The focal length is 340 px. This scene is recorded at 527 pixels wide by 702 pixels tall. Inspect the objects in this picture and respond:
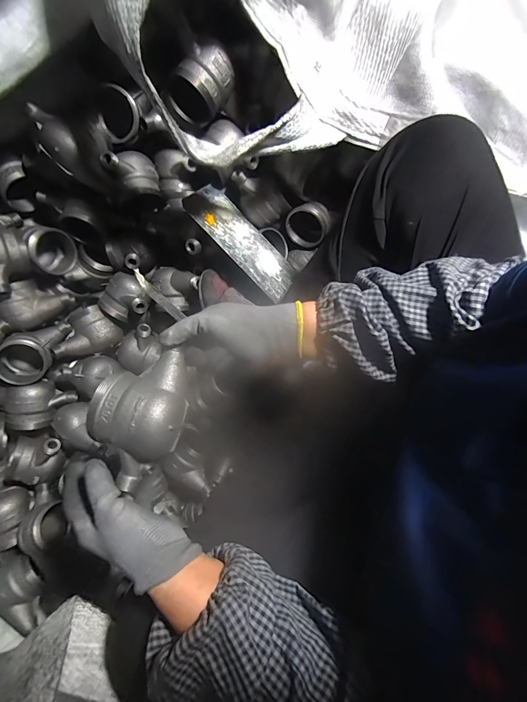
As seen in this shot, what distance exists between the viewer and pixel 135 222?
24.21 inches

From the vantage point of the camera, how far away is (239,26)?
490 mm

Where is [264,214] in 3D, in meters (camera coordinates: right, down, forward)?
(0.002, -0.241, 0.605)

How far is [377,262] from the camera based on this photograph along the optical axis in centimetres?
43.6

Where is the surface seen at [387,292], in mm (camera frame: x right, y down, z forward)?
(119, -56, 329)

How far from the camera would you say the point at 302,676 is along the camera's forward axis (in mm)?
241

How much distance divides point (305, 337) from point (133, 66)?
0.319 meters

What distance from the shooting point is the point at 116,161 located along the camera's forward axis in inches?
21.01

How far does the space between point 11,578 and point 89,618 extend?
0.290 metres

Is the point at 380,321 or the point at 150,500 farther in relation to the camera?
the point at 150,500

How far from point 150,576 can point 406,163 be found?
46.8cm

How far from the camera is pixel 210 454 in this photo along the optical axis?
0.650 metres

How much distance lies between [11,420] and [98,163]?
0.447 metres

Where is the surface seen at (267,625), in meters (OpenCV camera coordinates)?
(0.003, 0.208, 0.260)

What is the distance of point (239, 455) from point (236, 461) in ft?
0.042

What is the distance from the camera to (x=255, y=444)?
0.664m

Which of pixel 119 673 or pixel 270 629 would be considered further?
pixel 119 673

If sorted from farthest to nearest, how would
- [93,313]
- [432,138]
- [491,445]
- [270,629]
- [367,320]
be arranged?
1. [93,313]
2. [432,138]
3. [367,320]
4. [270,629]
5. [491,445]

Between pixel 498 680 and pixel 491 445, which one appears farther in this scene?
pixel 491 445

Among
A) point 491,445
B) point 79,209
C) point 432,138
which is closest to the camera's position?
point 491,445

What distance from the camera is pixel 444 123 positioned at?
14.58 inches

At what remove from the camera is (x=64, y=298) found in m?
0.605

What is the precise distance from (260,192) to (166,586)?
0.562 m
